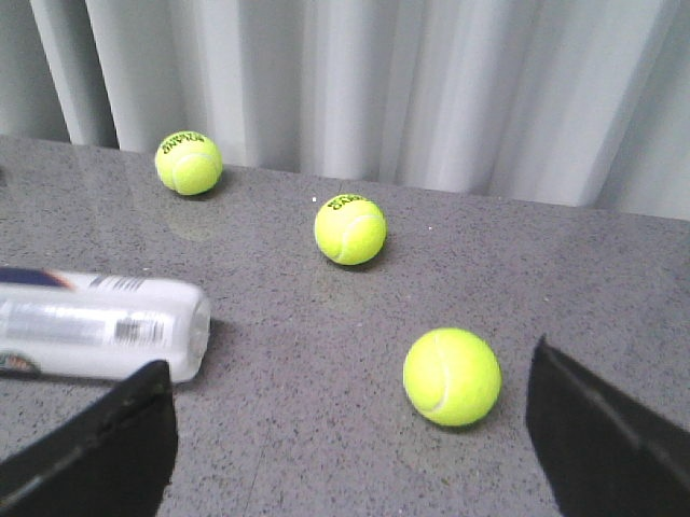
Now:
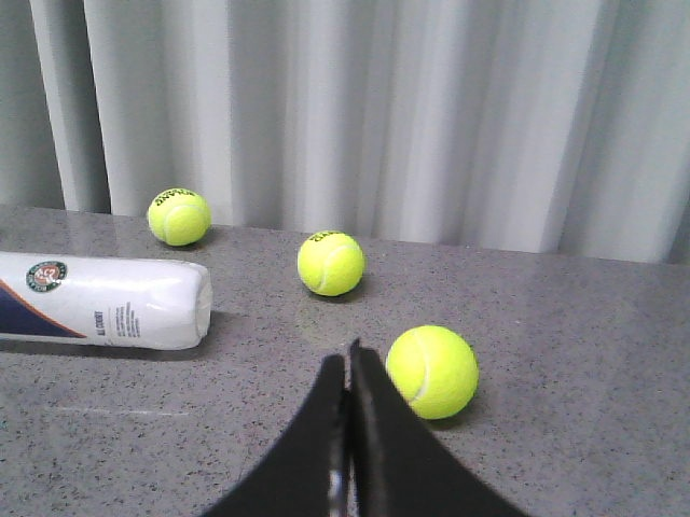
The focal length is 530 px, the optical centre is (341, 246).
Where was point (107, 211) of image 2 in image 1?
[114, 145]
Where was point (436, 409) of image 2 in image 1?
[453, 419]
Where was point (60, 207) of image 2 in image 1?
[65, 139]
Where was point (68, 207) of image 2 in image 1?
[73, 139]
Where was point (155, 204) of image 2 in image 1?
[162, 151]
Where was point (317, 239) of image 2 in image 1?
[336, 207]
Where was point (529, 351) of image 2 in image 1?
[556, 338]
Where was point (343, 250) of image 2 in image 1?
[363, 220]
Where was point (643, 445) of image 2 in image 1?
hidden
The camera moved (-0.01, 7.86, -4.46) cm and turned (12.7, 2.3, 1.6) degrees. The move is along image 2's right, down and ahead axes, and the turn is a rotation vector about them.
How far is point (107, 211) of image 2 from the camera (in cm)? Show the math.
Match in image 1: (114, 145)
Lens distortion: small
Without the rotation = (114, 145) rotated by (-12.7, -2.3, -1.6) degrees = (91, 270)
Disparity in y = 270 - 211 = 59 px
Pixels from centre = 270 - 246 = 24 px
Depth = (focal length * move down - pixels from centre * move ahead) / disparity = (530 * 7.86 - 24 * (-4.46)) / 59 = (4165.8 - (-107.04)) / 59 = 4272.84 / 59 = 72.4 cm
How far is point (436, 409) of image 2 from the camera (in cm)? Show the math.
Match in image 1: (453, 419)
Lens distortion: small
Without the rotation = (453, 419) rotated by (-12.7, -2.3, -1.6) degrees = (448, 556)
Disparity in y = 556 - 409 = 147 px
Pixels from centre = 556 - 246 = 310 px
Depth = (focal length * move down - pixels from centre * move ahead) / disparity = (530 * 7.86 - 310 * (-4.46)) / 147 = (4165.8 - (-1382.6)) / 147 = 5548.4 / 147 = 37.7 cm
